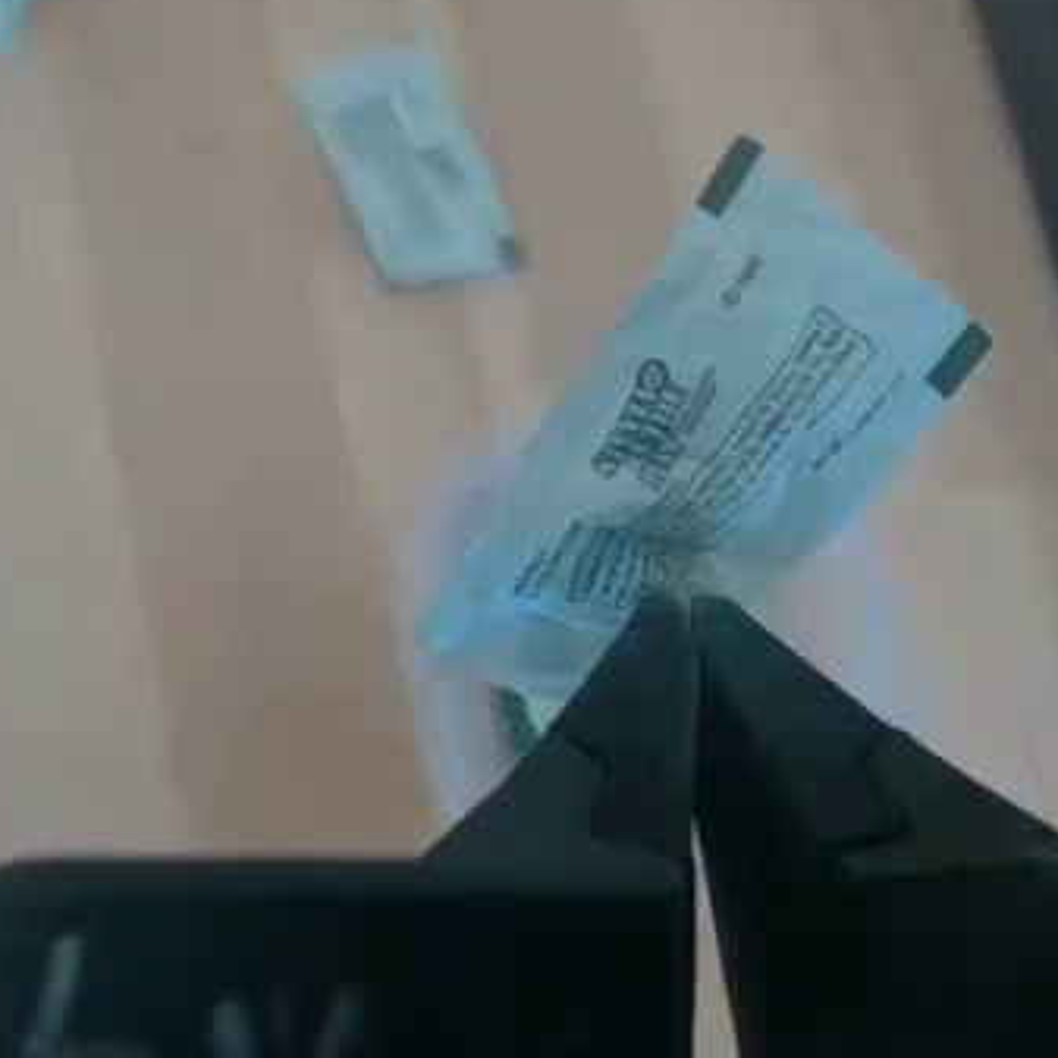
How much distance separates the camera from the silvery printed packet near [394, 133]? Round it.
9 in
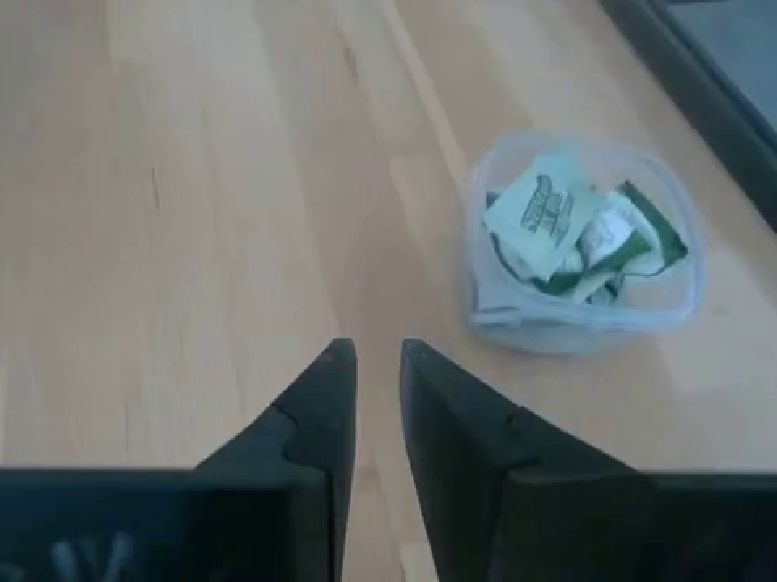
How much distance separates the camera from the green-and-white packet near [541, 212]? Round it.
8 in
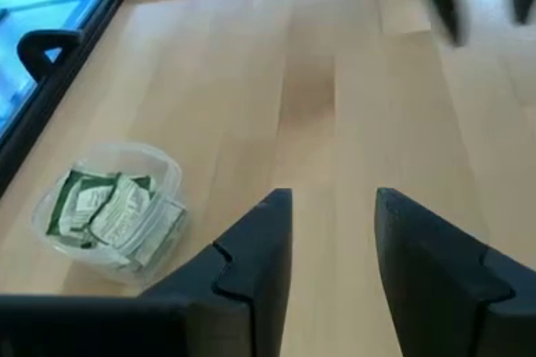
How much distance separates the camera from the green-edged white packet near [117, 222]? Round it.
11 in
